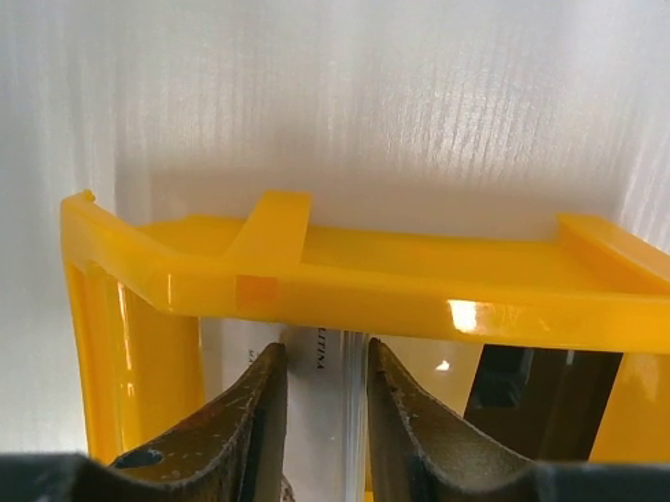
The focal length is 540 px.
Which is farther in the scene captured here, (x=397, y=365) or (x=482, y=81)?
(x=482, y=81)

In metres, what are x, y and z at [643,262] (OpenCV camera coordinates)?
(0.075, 0.003, 0.128)

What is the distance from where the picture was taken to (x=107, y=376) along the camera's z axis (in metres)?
0.137

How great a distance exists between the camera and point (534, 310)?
0.096m

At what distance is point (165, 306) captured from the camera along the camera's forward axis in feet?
0.318

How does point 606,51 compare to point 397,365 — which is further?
point 606,51

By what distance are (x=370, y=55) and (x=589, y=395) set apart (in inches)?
5.34

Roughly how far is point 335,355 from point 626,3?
4.98 inches

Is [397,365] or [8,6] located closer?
[397,365]

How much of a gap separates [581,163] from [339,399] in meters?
0.102

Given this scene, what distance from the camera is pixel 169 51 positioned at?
6.03 inches

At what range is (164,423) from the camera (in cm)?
14.9

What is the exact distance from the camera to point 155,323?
0.144 m

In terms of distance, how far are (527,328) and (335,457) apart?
77 mm

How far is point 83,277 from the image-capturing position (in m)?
0.130

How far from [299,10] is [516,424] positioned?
15.2cm

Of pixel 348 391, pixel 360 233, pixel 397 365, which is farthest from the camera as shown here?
pixel 360 233

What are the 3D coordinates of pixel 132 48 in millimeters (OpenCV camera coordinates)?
(-56, -56, 153)

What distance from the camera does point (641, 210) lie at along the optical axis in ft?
0.553

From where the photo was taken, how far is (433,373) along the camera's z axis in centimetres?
18.2

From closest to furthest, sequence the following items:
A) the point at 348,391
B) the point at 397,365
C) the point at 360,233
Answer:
the point at 397,365, the point at 348,391, the point at 360,233

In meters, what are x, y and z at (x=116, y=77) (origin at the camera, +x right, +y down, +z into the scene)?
(-0.062, -0.049, 0.155)

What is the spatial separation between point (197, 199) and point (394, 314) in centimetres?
9.2
